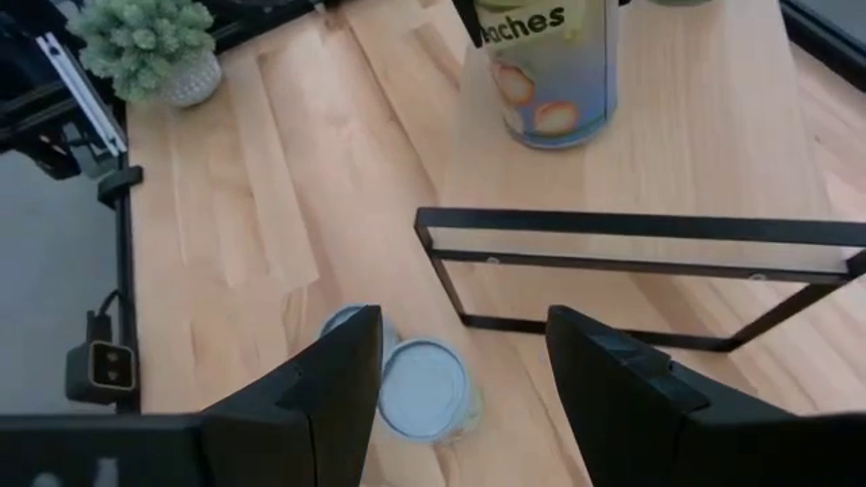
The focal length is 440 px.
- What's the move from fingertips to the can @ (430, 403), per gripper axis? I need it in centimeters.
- Should be 1.0 cm to the left, 13.6 cm down and 13.1 cm forward.
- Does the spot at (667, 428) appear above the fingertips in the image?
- No.
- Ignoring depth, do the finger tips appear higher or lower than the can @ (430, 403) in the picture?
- In the picture, the finger tips appear higher than the can @ (430, 403).
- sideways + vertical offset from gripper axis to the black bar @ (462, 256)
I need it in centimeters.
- To line the gripper up with the black bar @ (462, 256) in its own frame, it should move 0.7 cm to the right and 3.6 cm down.
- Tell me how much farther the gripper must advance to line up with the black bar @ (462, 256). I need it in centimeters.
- Around 13.4 cm forward.
